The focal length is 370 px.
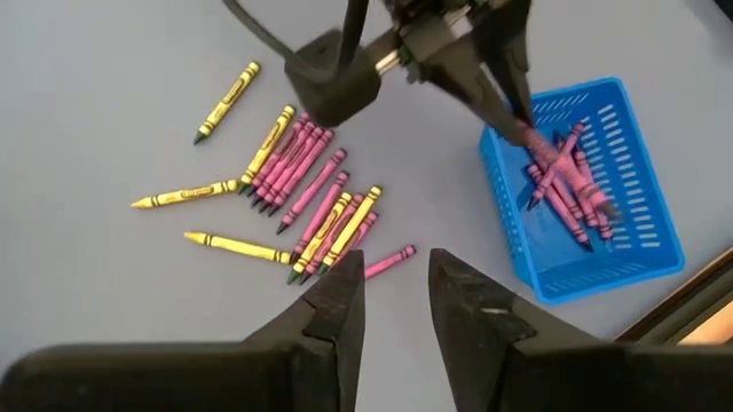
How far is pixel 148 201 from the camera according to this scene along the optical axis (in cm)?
31.3

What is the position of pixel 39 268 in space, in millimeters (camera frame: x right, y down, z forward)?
(-276, 55, 311)

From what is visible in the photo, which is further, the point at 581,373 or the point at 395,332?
the point at 395,332

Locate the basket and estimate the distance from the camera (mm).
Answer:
(637,197), 288 mm

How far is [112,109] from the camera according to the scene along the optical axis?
0.330m

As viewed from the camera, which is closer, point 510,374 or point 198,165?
point 510,374

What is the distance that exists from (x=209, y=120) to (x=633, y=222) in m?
0.362

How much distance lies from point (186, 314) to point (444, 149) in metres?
0.261

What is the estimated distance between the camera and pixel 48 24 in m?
0.340

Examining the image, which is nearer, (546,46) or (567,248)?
(567,248)

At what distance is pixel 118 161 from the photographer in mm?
324

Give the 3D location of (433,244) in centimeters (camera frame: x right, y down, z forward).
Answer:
(5.8, 3.5, 31.9)

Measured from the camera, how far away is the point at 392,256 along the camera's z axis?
1.021 ft

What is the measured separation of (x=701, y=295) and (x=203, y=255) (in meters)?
0.415

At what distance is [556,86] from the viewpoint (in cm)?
34.0

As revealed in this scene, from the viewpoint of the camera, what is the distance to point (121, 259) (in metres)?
0.313

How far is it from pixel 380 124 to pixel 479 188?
0.104 m

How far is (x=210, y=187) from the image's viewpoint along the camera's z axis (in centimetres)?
31.5
